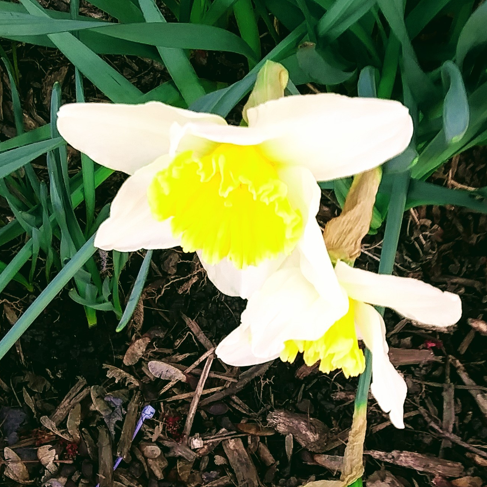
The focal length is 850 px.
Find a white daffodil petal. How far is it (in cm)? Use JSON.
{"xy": [125, 132], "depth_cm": 19.8}
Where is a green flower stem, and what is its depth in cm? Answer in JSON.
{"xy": [364, 378], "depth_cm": 23.3}
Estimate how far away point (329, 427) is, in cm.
34.5
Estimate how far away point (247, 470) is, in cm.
34.6
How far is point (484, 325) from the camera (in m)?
0.35
